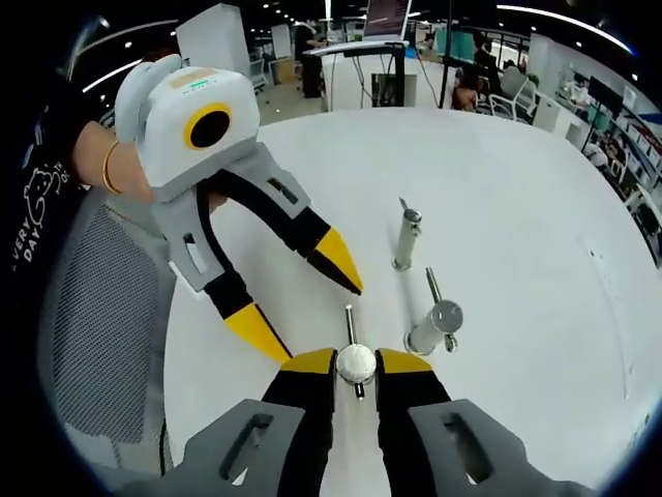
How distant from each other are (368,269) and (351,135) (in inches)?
10.74

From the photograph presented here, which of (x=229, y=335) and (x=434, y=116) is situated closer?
(x=229, y=335)

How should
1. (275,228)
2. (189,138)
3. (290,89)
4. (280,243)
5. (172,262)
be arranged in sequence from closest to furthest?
1. (189,138)
2. (172,262)
3. (275,228)
4. (280,243)
5. (290,89)

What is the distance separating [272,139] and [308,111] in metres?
2.638

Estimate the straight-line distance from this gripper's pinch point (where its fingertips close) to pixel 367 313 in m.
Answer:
0.051

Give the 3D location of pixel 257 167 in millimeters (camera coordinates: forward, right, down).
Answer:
(130, -59, -57)

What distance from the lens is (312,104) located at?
2.610 metres

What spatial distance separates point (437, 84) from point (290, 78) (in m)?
3.396

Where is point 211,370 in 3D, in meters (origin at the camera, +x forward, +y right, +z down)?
(0.147, -0.118, 0.104)

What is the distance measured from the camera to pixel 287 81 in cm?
337.5

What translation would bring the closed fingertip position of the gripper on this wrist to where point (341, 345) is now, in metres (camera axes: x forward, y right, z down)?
(0.034, -0.007, 0.010)

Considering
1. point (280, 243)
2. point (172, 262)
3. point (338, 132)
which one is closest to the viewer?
point (172, 262)

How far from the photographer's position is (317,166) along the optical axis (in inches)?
11.71

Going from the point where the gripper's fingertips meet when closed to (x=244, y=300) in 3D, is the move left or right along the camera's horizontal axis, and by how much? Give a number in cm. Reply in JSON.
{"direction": "left", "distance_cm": 5.9}

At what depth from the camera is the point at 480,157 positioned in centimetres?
29.9

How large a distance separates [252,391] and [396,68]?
0.913 m

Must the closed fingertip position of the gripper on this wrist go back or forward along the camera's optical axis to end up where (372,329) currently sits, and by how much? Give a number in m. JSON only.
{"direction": "forward", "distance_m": 0.039}

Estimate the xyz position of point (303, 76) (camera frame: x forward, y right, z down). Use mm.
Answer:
(2524, -639, -2710)

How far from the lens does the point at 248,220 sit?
247 mm

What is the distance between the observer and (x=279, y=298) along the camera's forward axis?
18.6 cm

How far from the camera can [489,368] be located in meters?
0.132

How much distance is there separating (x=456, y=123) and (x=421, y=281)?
41.3 cm

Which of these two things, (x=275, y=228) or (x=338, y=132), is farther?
(x=338, y=132)

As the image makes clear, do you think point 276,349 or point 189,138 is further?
point 276,349

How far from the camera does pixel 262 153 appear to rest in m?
0.133

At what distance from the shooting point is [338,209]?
0.242 metres

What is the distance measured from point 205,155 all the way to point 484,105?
88.65 inches
